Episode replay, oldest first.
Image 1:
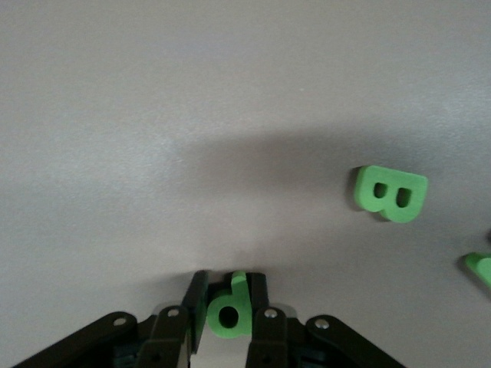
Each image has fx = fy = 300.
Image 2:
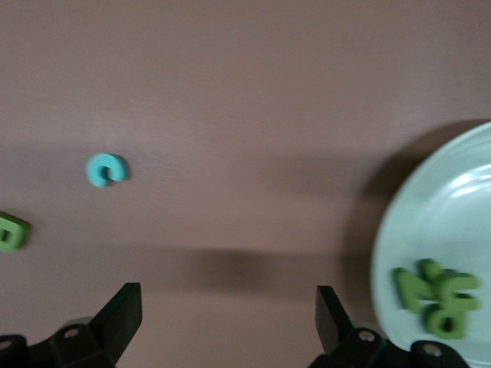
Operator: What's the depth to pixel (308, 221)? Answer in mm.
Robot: Roughly 214 millimeters.
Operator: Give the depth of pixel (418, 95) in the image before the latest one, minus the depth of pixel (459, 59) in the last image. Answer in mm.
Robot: -55 millimeters.
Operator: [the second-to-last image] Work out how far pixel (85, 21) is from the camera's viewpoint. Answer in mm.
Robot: Roughly 146 millimeters.
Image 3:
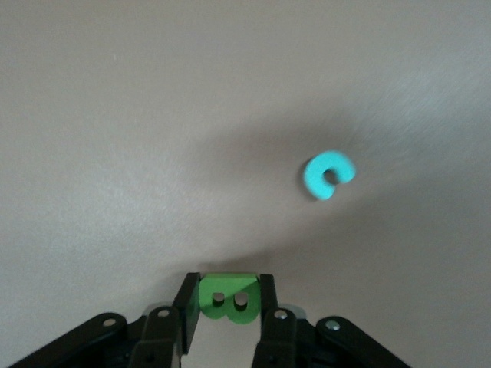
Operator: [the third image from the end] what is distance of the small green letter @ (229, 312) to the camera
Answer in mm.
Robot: Roughly 153 millimeters.
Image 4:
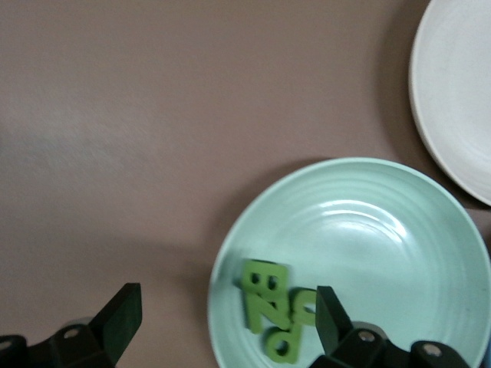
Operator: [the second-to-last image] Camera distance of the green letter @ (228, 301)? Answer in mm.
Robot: Roughly 156 millimeters.
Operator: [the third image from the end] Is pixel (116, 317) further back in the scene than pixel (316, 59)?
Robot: No.
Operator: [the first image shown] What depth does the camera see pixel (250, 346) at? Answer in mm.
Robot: Roughly 91 millimeters.
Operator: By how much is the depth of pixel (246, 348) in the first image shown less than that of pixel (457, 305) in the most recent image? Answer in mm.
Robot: 54 millimeters.
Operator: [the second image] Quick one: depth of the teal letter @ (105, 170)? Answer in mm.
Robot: Roughly 215 millimeters.
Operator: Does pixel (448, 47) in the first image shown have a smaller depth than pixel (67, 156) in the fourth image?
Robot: Yes.
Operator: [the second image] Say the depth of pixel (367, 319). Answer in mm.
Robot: Roughly 219 millimeters.
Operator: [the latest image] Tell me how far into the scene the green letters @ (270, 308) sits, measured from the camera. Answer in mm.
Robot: Roughly 208 millimeters.
